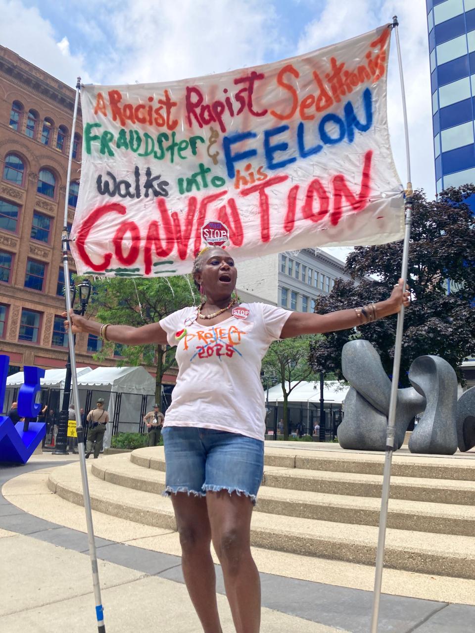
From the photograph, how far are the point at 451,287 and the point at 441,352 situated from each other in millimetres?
8585

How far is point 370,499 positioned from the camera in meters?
5.45

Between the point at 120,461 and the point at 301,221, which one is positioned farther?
the point at 120,461

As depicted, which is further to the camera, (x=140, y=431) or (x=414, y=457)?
(x=140, y=431)

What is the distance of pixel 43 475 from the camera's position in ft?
32.7

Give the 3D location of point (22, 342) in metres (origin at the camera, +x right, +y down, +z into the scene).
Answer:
(-14.11, 1.70, 34.66)

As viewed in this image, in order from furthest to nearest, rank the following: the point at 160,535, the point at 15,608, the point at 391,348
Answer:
1. the point at 391,348
2. the point at 160,535
3. the point at 15,608

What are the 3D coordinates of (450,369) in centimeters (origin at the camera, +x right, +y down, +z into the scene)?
(379, 94, 941)

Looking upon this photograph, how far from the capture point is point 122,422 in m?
22.3

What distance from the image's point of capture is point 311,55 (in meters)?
3.80

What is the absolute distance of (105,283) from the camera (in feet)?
77.8

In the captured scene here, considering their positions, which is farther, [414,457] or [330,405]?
[330,405]

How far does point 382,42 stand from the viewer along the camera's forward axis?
359cm

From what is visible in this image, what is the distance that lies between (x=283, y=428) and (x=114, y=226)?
3200 centimetres

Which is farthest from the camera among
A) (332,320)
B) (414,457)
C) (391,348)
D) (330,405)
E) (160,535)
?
(330,405)

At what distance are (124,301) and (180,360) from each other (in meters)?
22.6

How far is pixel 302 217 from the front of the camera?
3.60 meters

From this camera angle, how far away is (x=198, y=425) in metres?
2.35

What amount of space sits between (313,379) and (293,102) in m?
31.1

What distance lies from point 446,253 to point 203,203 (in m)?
17.0

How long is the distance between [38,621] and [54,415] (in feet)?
70.3

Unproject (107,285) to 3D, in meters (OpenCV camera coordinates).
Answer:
(-5.90, -1.40, 23.91)

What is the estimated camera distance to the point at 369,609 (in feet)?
10.5
